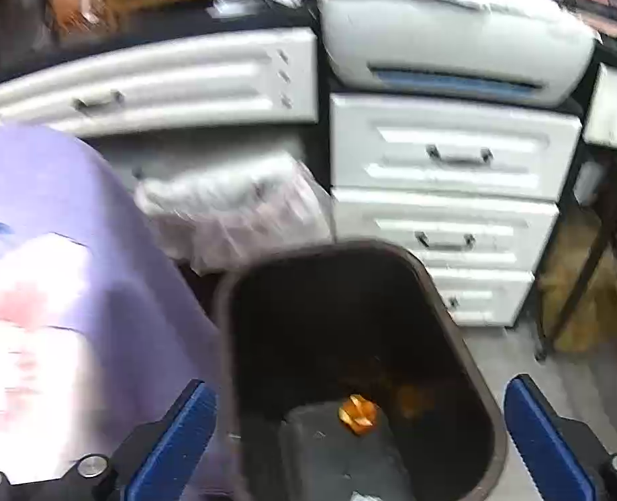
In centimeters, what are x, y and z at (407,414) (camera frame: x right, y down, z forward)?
(12.2, 20.9, 48.3)

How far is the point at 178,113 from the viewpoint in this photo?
662mm

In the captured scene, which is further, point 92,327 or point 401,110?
point 401,110

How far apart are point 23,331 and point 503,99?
2.189 ft

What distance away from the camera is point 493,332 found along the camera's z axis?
969 mm

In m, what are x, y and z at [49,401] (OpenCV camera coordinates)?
(-0.103, 0.056, 0.129)

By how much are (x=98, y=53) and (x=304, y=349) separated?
24.18 inches

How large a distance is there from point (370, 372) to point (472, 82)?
460mm

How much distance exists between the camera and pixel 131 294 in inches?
8.00

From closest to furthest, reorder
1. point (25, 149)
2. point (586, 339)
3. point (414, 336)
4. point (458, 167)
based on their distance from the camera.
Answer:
point (25, 149), point (414, 336), point (458, 167), point (586, 339)

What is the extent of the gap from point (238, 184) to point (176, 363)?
50.6 centimetres

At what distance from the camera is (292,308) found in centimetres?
47.3

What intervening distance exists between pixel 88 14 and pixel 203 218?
63.1 cm

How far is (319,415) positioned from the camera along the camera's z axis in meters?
0.603

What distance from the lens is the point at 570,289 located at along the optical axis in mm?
808

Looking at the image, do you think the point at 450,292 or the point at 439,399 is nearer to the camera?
the point at 439,399

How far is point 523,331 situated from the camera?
0.961 metres

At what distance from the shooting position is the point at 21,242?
0.208 metres

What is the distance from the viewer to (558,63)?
0.483m

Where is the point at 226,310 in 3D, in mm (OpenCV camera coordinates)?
(-78, 56, 380)

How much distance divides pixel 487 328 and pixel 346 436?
22.99 inches

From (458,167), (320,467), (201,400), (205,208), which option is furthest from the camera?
(205,208)

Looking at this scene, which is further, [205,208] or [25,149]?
[205,208]
